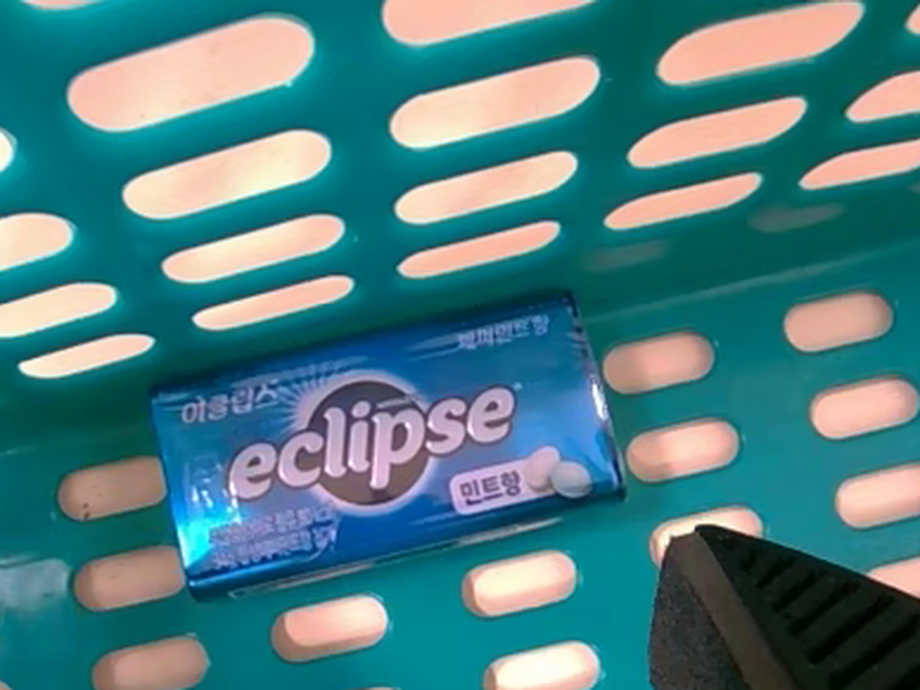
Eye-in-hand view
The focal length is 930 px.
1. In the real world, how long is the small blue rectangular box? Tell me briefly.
End to end, the small blue rectangular box spans about 76 mm.
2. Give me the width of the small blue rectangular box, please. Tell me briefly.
The estimated width of the small blue rectangular box is 38 mm.
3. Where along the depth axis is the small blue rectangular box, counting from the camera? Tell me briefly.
Looking through the camera, the small blue rectangular box is about 158 mm away.
